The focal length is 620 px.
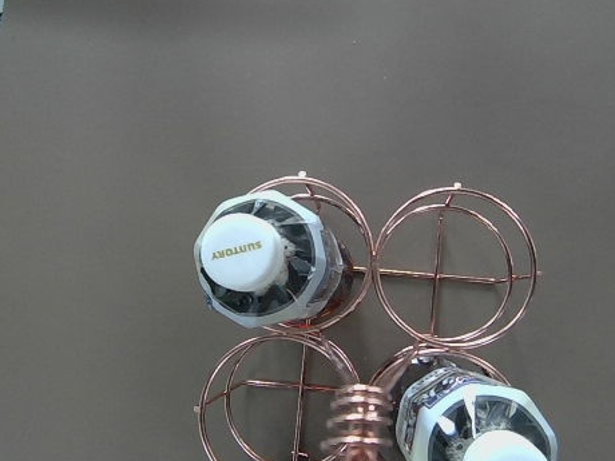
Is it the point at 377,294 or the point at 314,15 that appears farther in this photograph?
the point at 314,15

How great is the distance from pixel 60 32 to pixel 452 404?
16.53 inches

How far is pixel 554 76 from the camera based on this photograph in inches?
17.78

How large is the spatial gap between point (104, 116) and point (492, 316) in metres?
0.33

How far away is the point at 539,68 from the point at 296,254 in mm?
276

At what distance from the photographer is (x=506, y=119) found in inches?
17.80

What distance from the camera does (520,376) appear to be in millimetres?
429

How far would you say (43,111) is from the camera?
49.6 centimetres

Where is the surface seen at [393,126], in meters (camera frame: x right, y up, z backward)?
(0.064, 0.078, -0.462)

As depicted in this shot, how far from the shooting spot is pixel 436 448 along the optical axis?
270 millimetres

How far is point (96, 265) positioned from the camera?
18.74 inches

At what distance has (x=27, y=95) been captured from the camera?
0.50 meters

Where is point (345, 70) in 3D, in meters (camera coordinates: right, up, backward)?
(0.029, 0.122, -0.471)

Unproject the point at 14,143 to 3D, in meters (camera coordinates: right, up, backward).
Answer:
(-0.231, 0.069, -0.495)

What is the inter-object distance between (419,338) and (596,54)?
245mm

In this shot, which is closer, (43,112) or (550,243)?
(550,243)

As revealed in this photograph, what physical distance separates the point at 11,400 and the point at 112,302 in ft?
0.35

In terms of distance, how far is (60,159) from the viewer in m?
0.49

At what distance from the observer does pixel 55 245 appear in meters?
0.48

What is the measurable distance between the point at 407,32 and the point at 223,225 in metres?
0.28

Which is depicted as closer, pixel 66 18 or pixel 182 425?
pixel 182 425
